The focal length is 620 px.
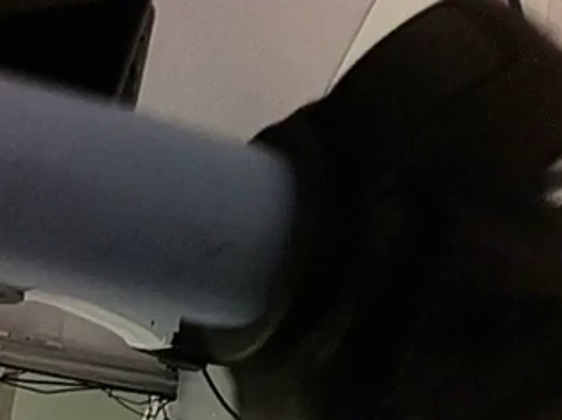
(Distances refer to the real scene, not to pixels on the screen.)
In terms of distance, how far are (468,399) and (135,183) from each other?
0.107 ft

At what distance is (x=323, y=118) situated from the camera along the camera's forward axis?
0.194ft

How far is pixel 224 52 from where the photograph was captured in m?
0.72

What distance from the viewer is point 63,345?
892mm

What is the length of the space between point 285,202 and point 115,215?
0.60 inches

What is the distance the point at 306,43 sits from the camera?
2.413 ft

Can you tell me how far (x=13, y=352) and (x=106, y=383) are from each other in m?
0.16

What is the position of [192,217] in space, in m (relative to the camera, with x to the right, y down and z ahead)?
(-0.007, 0.001, 0.051)

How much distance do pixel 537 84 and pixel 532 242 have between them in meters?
0.01

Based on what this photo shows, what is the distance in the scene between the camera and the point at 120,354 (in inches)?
36.62

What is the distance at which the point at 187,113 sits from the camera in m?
0.75

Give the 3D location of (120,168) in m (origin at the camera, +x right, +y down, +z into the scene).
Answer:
(-0.013, -0.003, 0.049)

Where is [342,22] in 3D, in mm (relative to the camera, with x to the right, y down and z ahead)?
(75, -231, 731)

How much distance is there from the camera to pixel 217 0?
0.68 metres

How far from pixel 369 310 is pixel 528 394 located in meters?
0.01

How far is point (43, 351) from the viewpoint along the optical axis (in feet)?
2.88

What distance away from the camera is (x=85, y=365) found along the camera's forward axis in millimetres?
900
